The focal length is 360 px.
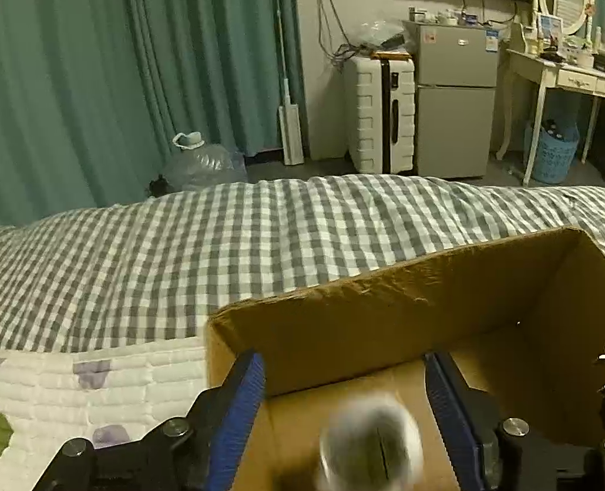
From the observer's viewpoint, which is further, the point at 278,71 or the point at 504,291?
the point at 278,71

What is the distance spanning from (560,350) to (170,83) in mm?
2140

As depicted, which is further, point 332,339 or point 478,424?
point 332,339

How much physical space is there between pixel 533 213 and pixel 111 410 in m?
0.456

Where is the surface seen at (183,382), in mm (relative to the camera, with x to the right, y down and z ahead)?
(-88, 96, 237)

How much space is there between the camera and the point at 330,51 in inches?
67.50

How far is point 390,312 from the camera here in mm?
183

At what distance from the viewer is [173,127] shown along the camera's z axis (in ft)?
6.511

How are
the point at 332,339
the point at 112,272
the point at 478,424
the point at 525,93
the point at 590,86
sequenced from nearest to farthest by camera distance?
1. the point at 478,424
2. the point at 332,339
3. the point at 112,272
4. the point at 590,86
5. the point at 525,93

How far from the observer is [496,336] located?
237mm

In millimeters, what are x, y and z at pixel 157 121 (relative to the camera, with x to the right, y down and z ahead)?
(-860, -725, 1910)

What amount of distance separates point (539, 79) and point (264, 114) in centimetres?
148.8

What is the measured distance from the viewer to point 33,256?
37.0cm

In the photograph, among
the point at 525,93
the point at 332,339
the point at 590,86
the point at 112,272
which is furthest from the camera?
the point at 525,93

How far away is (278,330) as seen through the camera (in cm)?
17.0

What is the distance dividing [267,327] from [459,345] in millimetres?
151

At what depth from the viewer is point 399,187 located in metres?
0.377

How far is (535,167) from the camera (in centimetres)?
159.3

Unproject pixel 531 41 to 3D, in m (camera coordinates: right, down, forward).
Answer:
(1.116, -1.067, 1.349)

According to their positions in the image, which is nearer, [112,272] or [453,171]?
[112,272]

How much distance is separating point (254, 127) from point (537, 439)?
2.122 meters

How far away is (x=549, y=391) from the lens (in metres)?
0.203

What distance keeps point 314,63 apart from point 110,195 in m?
1.222
